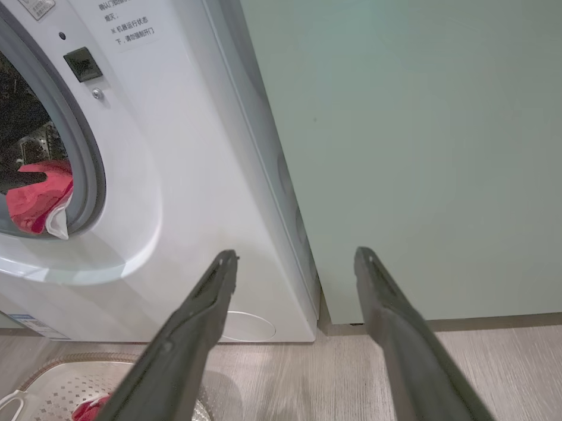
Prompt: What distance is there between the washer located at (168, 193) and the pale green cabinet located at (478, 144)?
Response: 26.9 centimeters

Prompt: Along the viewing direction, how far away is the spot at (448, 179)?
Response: 23.7 centimeters

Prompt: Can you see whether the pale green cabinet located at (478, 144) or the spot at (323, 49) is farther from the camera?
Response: the pale green cabinet located at (478, 144)

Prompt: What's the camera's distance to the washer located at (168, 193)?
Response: 28.1 centimeters

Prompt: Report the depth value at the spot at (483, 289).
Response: 33.7 centimeters

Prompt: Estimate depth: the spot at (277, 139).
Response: 25.9 centimeters

